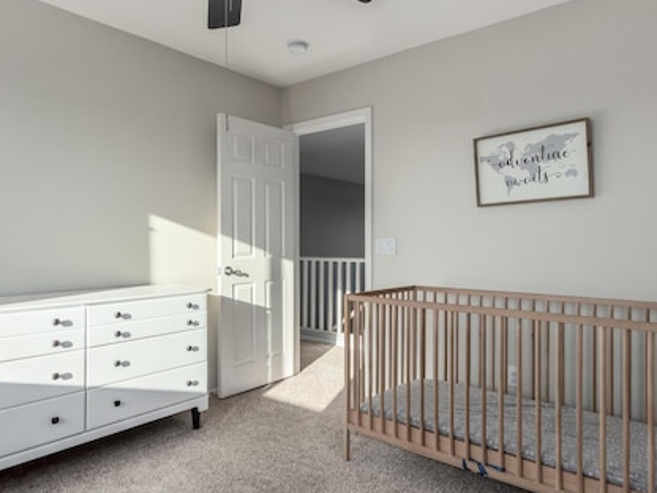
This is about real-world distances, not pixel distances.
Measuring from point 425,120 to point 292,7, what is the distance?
1.13 m

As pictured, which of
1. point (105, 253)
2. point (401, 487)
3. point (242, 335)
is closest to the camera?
point (401, 487)

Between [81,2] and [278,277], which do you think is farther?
[278,277]

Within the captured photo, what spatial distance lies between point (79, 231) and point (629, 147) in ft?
9.82

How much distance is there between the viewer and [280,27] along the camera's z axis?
290 centimetres

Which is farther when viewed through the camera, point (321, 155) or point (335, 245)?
point (335, 245)

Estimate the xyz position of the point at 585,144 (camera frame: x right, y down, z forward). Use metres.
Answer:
(1.34, -0.53, 2.57)

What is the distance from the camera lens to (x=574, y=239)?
2.64 meters

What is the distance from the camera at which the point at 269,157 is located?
144 inches

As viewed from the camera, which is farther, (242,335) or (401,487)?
(242,335)

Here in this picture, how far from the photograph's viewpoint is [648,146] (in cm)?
242

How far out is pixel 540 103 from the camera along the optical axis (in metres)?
2.74

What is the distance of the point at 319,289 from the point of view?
546 centimetres

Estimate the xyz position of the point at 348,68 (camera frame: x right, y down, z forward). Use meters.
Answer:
(0.14, -1.33, 3.60)

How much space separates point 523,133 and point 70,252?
2.67m

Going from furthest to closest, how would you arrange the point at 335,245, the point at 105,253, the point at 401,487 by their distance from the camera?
the point at 335,245
the point at 105,253
the point at 401,487

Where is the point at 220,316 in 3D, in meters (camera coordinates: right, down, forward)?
(-0.77, 0.49, 3.36)

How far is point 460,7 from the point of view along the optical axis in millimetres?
2680

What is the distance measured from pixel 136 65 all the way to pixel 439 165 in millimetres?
2049

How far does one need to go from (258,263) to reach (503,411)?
208 cm

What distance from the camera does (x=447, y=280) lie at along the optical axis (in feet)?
10.2

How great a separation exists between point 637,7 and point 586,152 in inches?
28.7

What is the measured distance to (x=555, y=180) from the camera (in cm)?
267
